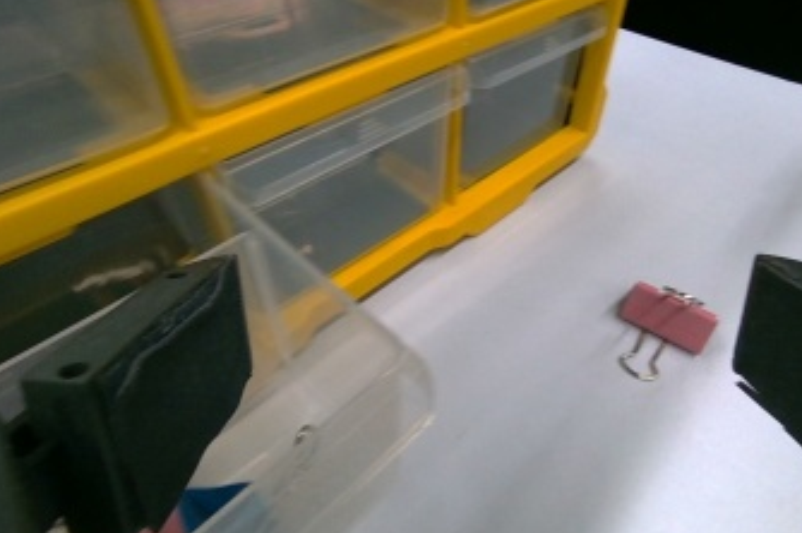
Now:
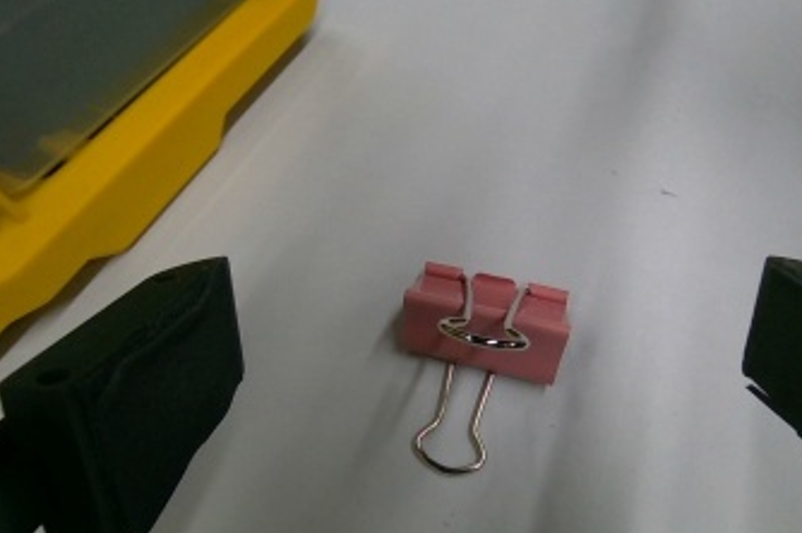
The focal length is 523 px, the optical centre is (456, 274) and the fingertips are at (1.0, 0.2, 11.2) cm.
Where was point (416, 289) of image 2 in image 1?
[635, 288]
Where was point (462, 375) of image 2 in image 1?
[650, 337]
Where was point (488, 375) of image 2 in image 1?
[664, 342]
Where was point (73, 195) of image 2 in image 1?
[472, 202]
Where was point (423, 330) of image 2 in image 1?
[637, 306]
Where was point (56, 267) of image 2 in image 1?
[455, 232]
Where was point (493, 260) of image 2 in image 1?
[676, 290]
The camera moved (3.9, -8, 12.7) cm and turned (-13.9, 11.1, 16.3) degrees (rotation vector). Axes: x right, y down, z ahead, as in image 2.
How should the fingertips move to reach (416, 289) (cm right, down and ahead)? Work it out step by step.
In image 1: (635, 288)
Lens distortion: small
With the camera's turn undone = (635, 288) rotated by (13.9, -11.1, -16.3) degrees = (511, 126)
Disparity in y = 126 - 289 = -163 px
Pixels from centre = 126 - 274 = -148 px
Depth = (focal length * move down - pixels from centre * move ahead) / disparity = (523 * (-8) - (-148) * 12.7) / (-163) = (-4184 - (-1879.6)) / (-163) = -2304.4 / (-163) = 14.1 cm
Right of the camera = (x - centre x) * depth / focal length = (416 - 456) * 14.1 / 523 = -1.1 cm
Down from the camera = (y - centre y) * depth / focal length = (289 - 274) * 14.1 / 523 = 0.4 cm
From the fingertips = (right, down, depth) - fingertips = (-1.1, 0.4, 14.1) - (1.0, 0.2, 11.2) = (-2.1, 0.2, 2.9) cm
If I closed now, would that point be between the fingertips? no
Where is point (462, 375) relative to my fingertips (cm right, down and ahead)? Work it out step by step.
In image 1: (650, 337)
Lens distortion: small
With the camera's turn undone = (650, 337) rotated by (13.9, -11.1, -16.3) degrees = (535, 170)
Disparity in y = 170 - 375 = -205 px
Pixels from centre = 170 - 274 = -104 px
Depth = (focal length * move down - pixels from centre * move ahead) / disparity = (523 * (-8) - (-104) * 12.7) / (-205) = (-4184 - (-1320.8)) / (-205) = -2863.2 / (-205) = 14.0 cm
Right of the camera = (x - centre x) * depth / focal length = (462 - 456) * 14.0 / 523 = 0.2 cm
Down from the camera = (y - centre y) * depth / focal length = (375 - 274) * 14.0 / 523 = 2.7 cm
From the fingertips = (right, down, depth) - fingertips = (0.2, 2.7, 14.0) - (1.0, 0.2, 11.2) = (-0.8, 2.5, 2.8) cm
If I closed now, would that point be between the fingertips? no
